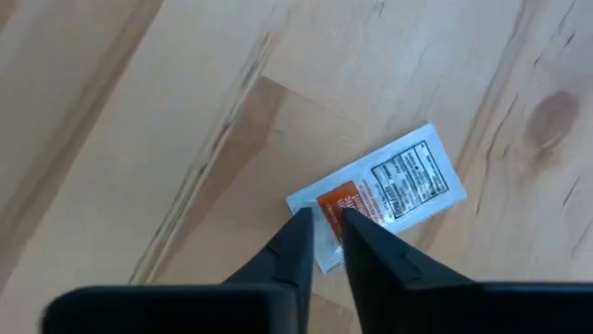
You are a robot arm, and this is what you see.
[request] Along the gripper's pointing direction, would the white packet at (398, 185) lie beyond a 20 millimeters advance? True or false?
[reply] false
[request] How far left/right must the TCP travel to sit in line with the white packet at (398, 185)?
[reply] For the white packet at (398, 185): 2.7 centimeters right.
